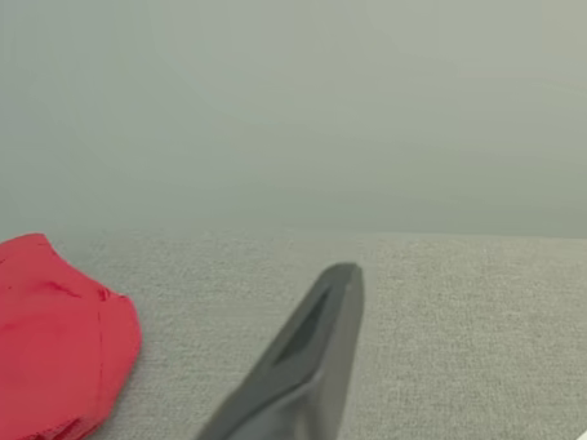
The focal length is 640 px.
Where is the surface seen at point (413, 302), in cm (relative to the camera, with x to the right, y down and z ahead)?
(6.8, 4.8, 35.8)

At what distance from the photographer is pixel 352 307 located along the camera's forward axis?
9.7cm

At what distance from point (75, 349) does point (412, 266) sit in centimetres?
19.4

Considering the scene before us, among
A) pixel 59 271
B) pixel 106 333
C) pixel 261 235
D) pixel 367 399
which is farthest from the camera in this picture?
pixel 261 235

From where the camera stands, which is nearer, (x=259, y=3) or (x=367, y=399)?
(x=367, y=399)

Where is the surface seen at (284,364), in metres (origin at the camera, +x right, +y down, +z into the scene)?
(-0.001, 0.019, 0.085)

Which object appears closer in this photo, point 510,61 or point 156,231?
point 156,231

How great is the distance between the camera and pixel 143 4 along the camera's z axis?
70.6cm

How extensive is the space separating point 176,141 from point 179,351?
46.0cm

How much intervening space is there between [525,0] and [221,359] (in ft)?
1.639

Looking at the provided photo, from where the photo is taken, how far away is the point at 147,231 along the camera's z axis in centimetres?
48.3

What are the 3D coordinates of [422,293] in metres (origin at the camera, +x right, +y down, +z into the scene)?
(0.076, 0.044, 0.368)

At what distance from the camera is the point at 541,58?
2.117 ft

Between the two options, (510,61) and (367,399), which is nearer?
(367,399)

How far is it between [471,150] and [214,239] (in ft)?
1.192

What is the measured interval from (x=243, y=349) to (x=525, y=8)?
0.487m

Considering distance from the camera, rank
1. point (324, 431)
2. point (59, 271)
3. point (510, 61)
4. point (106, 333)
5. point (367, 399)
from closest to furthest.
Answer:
1. point (324, 431)
2. point (367, 399)
3. point (106, 333)
4. point (59, 271)
5. point (510, 61)

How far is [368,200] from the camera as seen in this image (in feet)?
2.478

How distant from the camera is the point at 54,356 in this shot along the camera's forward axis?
313 millimetres

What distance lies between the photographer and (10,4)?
0.732 m

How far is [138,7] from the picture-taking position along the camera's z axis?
708mm

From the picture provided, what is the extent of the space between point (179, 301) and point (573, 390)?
8.82 inches

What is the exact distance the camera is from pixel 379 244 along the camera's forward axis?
436mm
